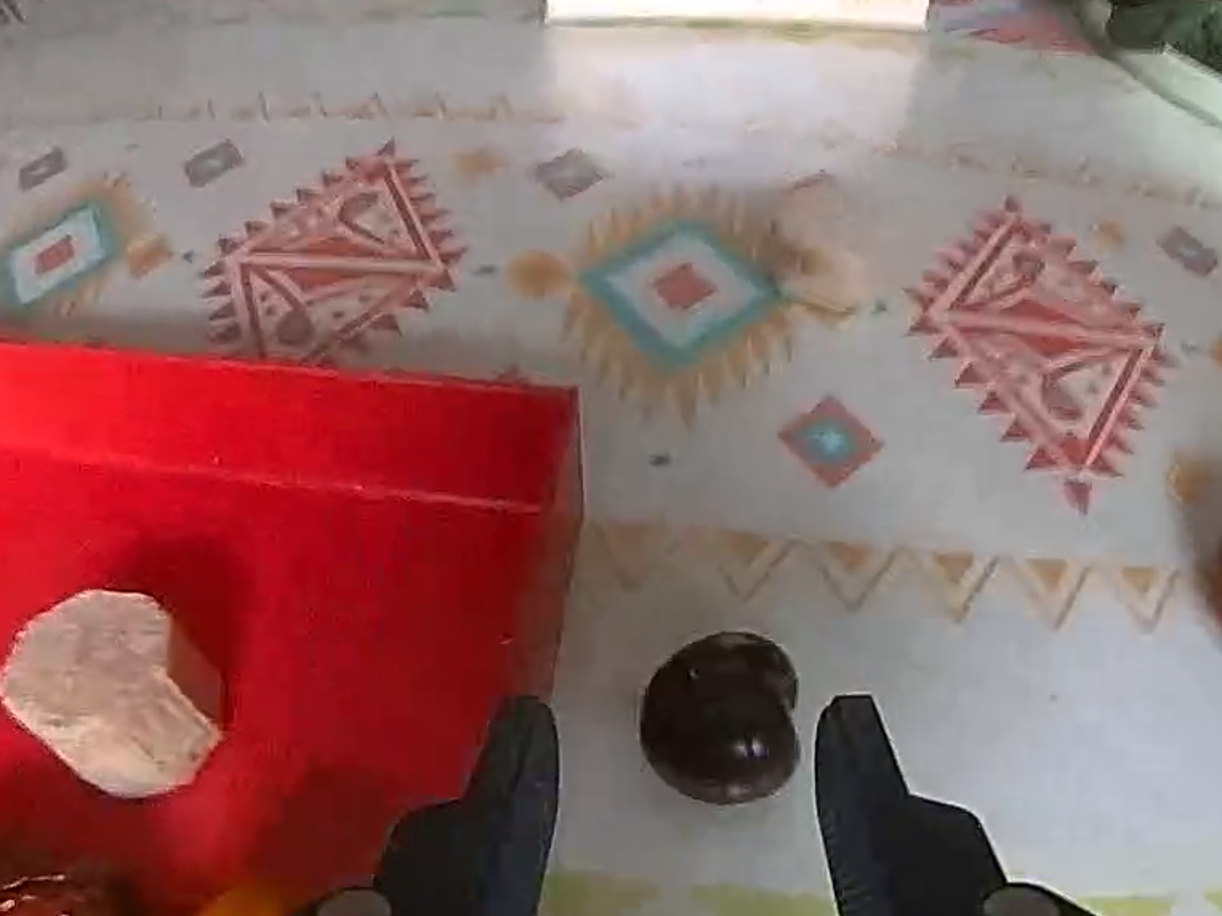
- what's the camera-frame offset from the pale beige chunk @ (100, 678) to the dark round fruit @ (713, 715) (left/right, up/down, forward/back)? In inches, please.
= right by 3.8 / down by 0.1 / forward by 0.4
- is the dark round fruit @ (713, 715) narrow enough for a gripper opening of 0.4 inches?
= no
